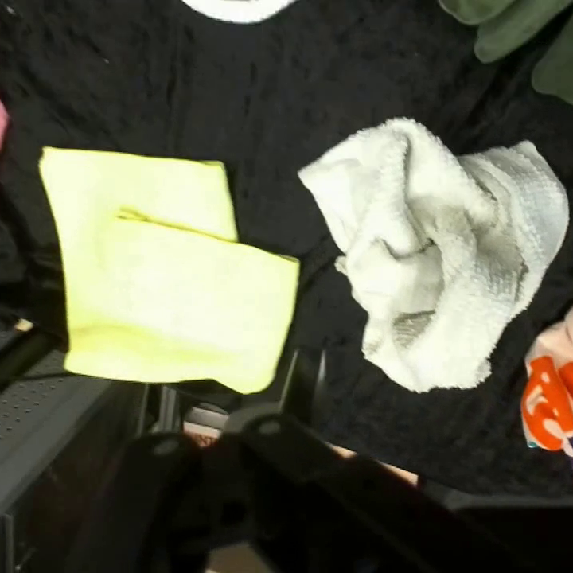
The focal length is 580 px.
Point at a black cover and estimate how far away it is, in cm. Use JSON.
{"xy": [127, 76], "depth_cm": 42.1}
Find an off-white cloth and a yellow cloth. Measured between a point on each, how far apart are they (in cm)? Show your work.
Off-white cloth: at (446, 221), depth ~ 36.5 cm
Yellow cloth: at (181, 297), depth ~ 48.3 cm
Offset across the image ~ 21.0 cm
Depth offset = 48.3 - 36.5 = 11.8 cm
Distance = sqrt(offset across the image**2 + depth offset**2) = sqrt(21.0**2 + 11.8**2) = 24.1 cm
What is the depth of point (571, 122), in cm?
37.4
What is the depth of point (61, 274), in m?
0.506
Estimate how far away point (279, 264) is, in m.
0.457
